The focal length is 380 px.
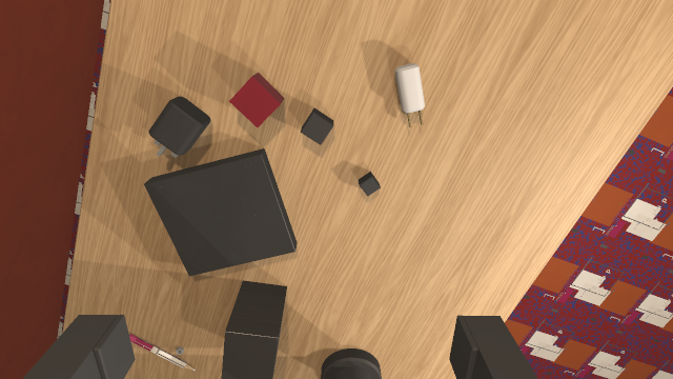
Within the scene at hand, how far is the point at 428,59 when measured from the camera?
0.398 m

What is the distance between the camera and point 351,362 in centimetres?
53.7

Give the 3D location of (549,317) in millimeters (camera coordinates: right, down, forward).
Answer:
(774, 464, 1367)

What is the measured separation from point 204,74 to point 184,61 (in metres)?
0.023

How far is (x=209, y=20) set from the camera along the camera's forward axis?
14.98 inches

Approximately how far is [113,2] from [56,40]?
2.035 ft

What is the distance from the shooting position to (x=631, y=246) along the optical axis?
1256mm

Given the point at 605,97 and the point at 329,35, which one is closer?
the point at 329,35

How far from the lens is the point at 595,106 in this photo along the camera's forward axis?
42.1 cm

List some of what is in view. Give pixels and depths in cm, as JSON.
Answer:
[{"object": "pencil", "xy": [160, 352], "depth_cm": 54.2}, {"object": "cube", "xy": [369, 183], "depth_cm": 43.3}, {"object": "plug", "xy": [410, 90], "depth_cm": 38.7}, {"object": "box", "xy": [223, 213], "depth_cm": 43.9}, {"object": "block", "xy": [257, 99], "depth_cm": 37.6}]

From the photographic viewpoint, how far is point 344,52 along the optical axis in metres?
0.394

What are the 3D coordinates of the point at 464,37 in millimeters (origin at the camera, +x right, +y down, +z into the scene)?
(133, -158, 390)

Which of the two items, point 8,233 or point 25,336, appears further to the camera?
point 25,336

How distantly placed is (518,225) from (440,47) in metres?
0.245

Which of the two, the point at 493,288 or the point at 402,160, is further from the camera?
the point at 493,288

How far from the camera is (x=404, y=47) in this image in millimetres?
393

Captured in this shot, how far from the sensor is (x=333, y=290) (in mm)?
512

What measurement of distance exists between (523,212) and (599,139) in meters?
0.117
